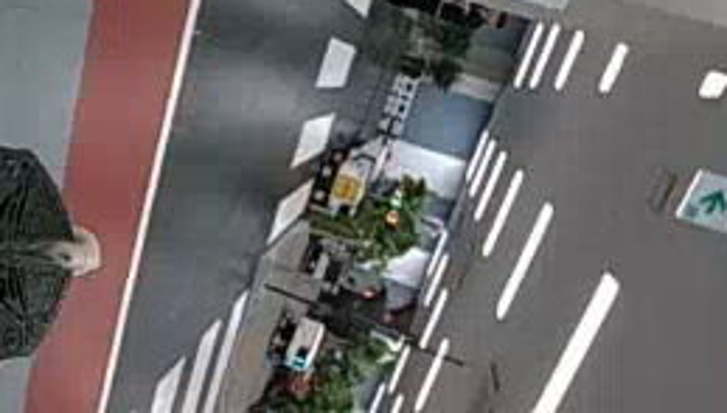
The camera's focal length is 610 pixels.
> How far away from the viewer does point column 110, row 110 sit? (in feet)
8.1
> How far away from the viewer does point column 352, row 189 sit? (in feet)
29.9
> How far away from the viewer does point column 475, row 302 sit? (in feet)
27.2
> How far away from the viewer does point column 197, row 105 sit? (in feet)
11.4
